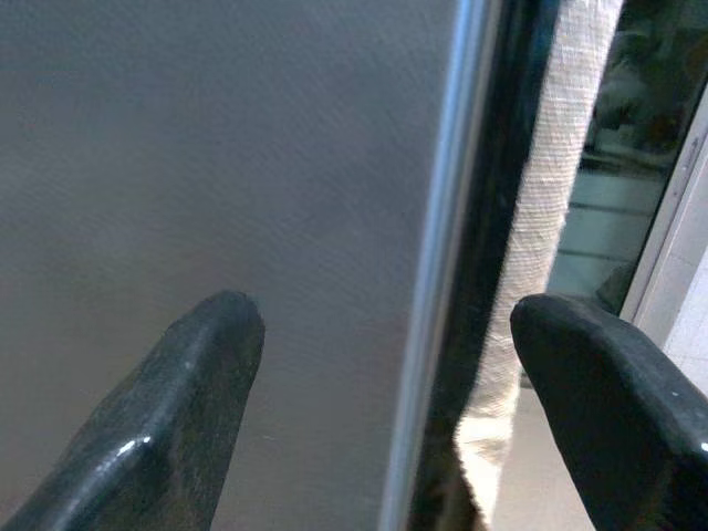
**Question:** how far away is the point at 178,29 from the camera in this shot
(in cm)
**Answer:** 10.3cm

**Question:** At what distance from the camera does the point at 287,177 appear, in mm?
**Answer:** 116mm

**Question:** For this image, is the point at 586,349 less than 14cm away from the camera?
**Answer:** yes

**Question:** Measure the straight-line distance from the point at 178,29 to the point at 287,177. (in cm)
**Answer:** 4.2cm

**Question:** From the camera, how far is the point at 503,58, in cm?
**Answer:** 10.4cm

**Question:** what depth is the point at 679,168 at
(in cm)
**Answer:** 107.4cm

